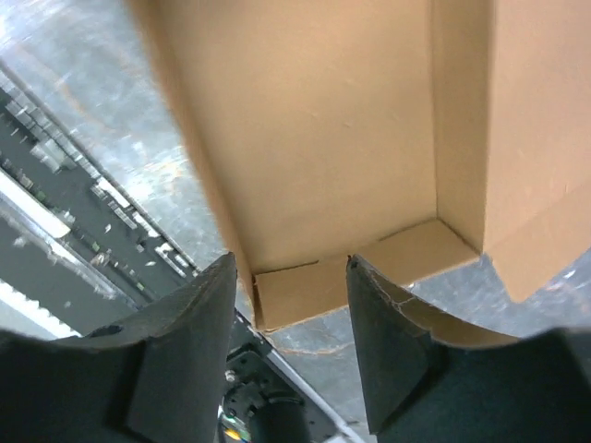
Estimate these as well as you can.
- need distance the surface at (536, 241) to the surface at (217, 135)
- 11 in.
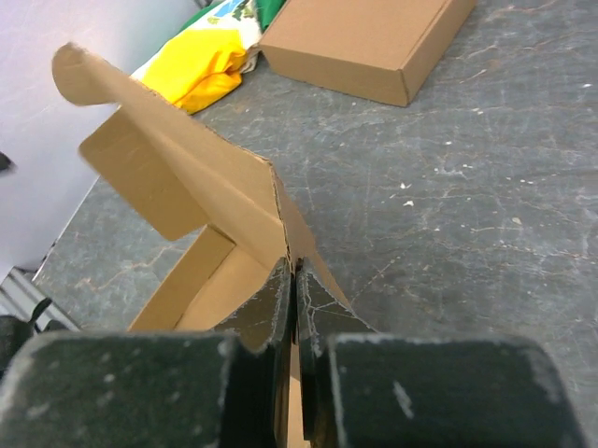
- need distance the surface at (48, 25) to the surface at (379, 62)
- 24 in.
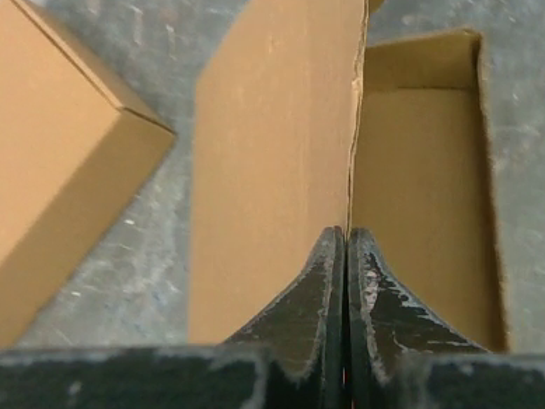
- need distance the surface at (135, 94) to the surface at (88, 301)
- 7 in.
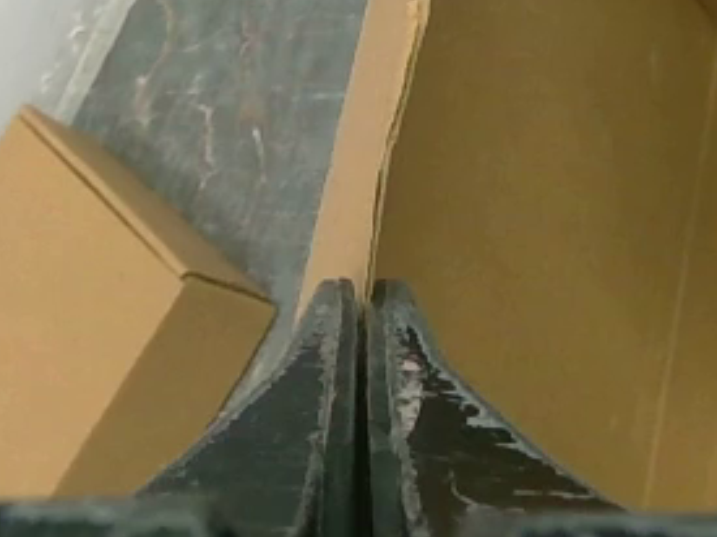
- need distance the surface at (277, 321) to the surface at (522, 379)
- 10 in.
